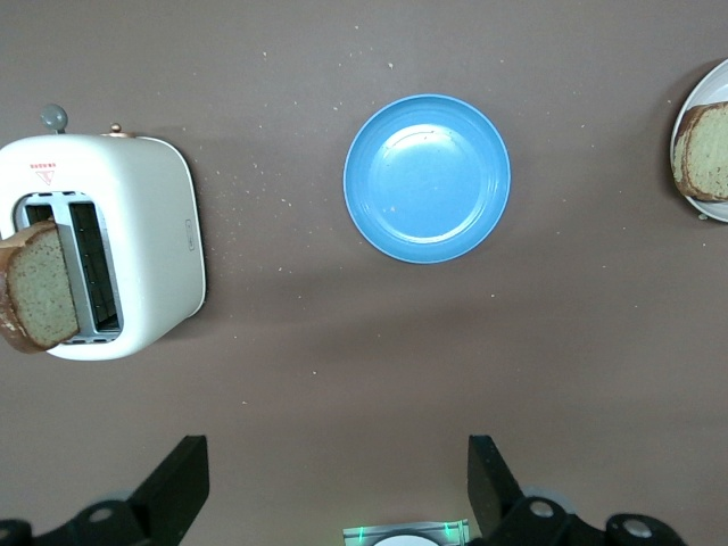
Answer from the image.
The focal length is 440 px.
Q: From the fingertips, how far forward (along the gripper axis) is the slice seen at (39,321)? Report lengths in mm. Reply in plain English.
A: Along where the gripper points, the separation between its tips and the slice seen at (39,321) is 221 mm.
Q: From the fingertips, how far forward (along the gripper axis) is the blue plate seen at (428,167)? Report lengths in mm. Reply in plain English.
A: Along where the gripper points, the separation between its tips and the blue plate seen at (428,167) is 390 mm.
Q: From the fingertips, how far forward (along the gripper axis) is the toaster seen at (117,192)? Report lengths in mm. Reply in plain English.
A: Along where the gripper points, the separation between its tips and the toaster seen at (117,192) is 253 mm.
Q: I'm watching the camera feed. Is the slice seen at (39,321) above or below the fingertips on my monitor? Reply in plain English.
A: In the shot, the slice seen at (39,321) is above the fingertips.
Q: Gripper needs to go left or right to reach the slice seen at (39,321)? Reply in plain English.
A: Aligning the TCP with the slice seen at (39,321) requires a shift to the left.
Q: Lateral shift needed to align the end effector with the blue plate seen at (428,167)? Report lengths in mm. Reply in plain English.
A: I need to move sideways to line up with the blue plate seen at (428,167), and the move is 83 mm right.
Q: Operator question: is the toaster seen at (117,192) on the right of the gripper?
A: No.
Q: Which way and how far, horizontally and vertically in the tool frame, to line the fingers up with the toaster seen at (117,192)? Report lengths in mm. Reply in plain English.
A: To line the gripper up with the toaster seen at (117,192) in its own frame, it should move 222 mm left and 119 mm up.
